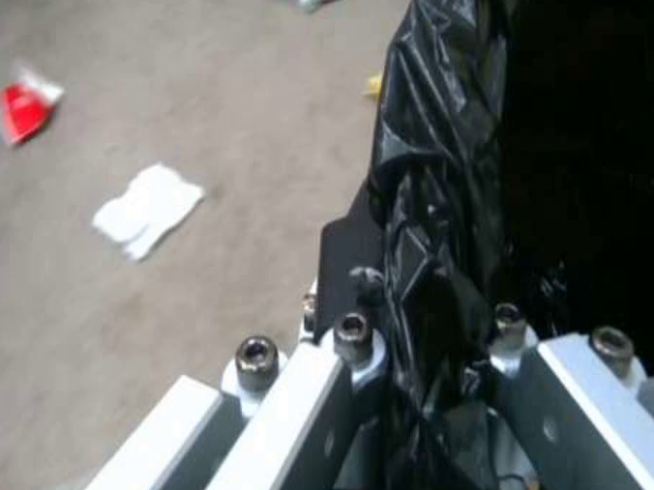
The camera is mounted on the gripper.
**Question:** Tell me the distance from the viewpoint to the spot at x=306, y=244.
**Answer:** 63 centimeters

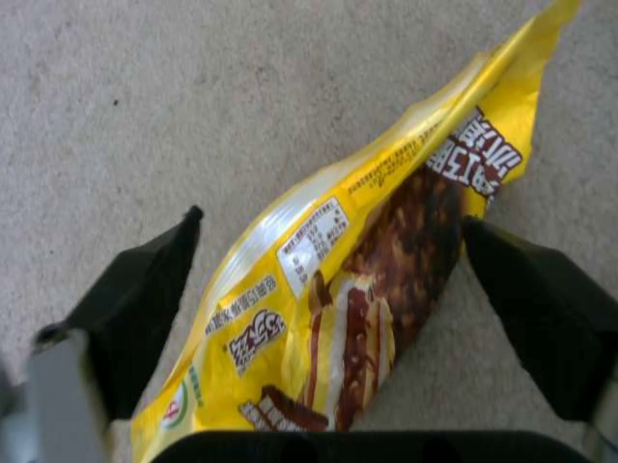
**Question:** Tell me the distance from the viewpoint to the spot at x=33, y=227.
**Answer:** 19 centimeters

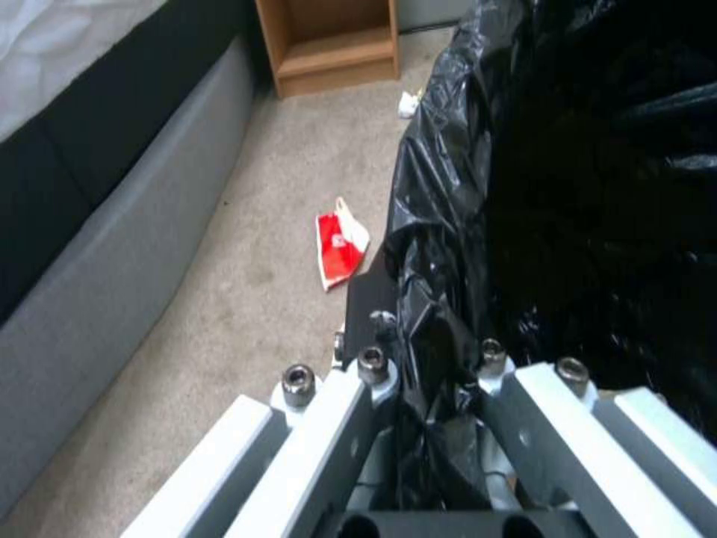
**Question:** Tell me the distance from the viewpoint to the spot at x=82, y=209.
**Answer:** 54 centimeters

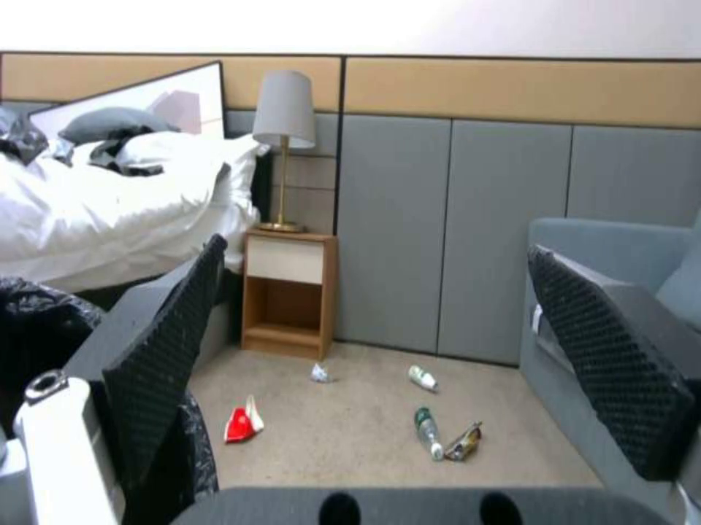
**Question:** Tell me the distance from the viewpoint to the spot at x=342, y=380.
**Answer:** 143 centimeters

